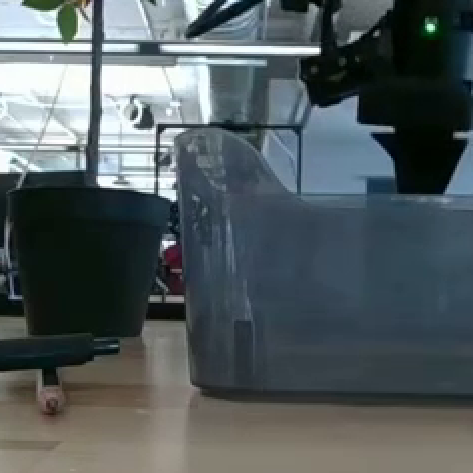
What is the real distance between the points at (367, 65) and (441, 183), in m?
0.09
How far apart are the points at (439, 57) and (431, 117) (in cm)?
7.6
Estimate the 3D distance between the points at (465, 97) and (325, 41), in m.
0.10
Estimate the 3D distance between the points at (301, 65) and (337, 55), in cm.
2.9
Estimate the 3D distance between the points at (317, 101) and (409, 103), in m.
0.10
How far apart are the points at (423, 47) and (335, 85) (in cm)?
5.9
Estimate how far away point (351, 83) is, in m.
0.43
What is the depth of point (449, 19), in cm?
39.9
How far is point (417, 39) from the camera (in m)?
0.41
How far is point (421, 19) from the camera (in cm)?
40.3
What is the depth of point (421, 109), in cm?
34.8
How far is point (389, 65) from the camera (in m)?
0.41
